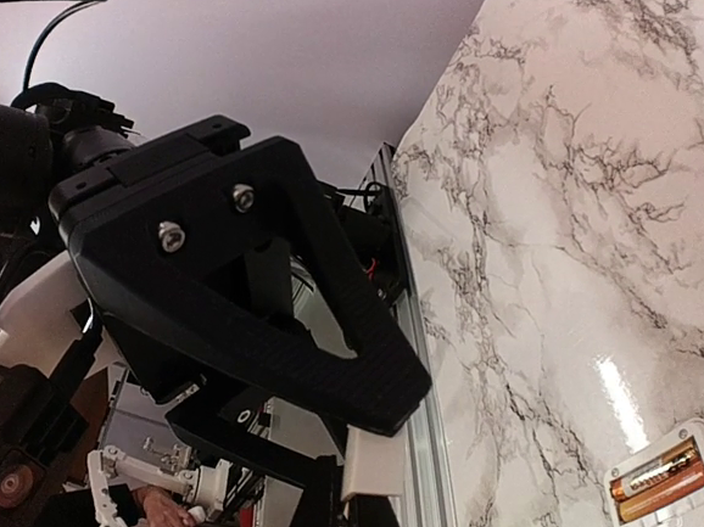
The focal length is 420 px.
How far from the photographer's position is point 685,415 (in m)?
0.133

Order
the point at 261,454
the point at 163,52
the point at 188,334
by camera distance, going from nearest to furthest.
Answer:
the point at 188,334 < the point at 261,454 < the point at 163,52

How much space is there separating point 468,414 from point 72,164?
0.916ft

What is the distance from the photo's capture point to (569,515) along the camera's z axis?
166mm

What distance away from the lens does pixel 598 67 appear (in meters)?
0.240

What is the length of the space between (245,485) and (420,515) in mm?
796

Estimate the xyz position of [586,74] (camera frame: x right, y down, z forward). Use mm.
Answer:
(172, -136, 252)

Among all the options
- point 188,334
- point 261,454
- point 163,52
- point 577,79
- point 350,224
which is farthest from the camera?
point 163,52

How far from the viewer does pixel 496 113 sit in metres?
0.363

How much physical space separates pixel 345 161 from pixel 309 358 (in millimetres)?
628

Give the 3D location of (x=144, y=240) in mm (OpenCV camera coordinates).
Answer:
(-45, -5, 84)

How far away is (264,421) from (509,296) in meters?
0.639

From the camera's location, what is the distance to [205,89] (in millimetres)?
585

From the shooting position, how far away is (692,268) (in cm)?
15.1

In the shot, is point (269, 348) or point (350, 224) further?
point (350, 224)

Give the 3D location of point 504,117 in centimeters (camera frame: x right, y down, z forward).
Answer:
(13.9, -13.1, 34.6)

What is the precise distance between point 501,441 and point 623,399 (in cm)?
9.0

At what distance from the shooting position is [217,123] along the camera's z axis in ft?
0.397

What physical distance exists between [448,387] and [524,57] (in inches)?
11.76

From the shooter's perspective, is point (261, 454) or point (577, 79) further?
point (577, 79)

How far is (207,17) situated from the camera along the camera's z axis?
50.9 cm

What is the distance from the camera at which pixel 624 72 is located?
216mm
